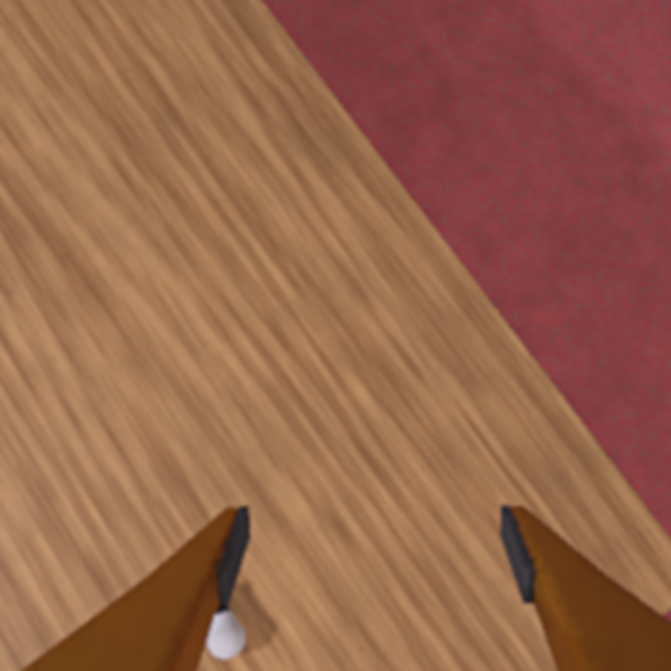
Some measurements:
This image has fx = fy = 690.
How far from the camera would you say the spot at (478, 489) is? (in cm) Answer: 48 centimeters
How far from the camera would you say the spot at (463, 403) is? (in cm) Answer: 49 centimeters
How far from the camera would you say the bulb @ (225, 633) is? (in cm) Answer: 41 centimeters
How far from the camera would you say the spot at (241, 316) is? (in cm) Answer: 49 centimeters
How far from the camera would you say the spot at (530, 651) is? (in cm) Answer: 45 centimeters
How far from the camera would you say the spot at (574, 329) is? (in cm) Answer: 126 centimeters
Please tell me the depth of the spot at (52, 362) as seen from the camera. (in cm) Answer: 47 centimeters
